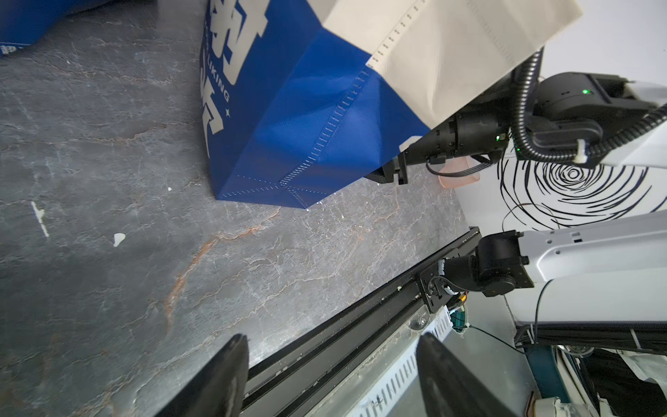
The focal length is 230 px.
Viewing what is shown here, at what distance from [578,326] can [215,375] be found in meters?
0.842

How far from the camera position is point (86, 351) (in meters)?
0.160

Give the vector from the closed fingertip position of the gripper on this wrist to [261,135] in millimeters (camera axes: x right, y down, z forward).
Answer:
(-46, -97, 58)

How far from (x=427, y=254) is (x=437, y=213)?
0.129 metres

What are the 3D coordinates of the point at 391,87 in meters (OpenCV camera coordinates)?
(0.034, -0.065, 0.130)

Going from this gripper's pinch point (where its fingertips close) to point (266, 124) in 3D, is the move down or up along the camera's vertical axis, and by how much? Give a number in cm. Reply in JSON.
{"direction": "up", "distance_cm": 10.1}

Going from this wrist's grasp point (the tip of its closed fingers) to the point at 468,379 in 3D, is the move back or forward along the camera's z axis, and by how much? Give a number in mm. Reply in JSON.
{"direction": "back", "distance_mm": 29}

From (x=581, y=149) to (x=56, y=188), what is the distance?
0.434m

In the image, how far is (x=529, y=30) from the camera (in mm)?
103

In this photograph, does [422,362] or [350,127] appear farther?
[350,127]

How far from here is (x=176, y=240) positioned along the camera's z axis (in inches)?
8.38

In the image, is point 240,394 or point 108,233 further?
point 108,233

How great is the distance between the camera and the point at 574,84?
22.7 cm

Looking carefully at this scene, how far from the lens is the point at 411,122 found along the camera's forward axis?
0.489 ft

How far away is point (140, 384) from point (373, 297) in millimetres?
272

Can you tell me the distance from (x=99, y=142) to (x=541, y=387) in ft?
3.254

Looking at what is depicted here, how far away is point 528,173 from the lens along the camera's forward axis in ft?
2.004

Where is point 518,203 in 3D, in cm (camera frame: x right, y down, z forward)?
(51.1, -1.8, 63.4)

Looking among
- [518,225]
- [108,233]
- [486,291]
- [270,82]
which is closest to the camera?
[270,82]

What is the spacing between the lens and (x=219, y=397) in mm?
71

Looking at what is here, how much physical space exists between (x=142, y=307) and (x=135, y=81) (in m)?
0.202

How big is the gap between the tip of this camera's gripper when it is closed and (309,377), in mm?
199

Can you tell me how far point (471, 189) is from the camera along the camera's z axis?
71.1cm

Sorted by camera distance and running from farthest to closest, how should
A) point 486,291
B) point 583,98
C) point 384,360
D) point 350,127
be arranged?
point 486,291 > point 384,360 > point 583,98 > point 350,127

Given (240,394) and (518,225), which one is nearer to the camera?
(240,394)

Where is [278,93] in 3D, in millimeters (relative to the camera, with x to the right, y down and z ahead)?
(-29, -60, 127)

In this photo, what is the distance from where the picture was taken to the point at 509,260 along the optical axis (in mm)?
368
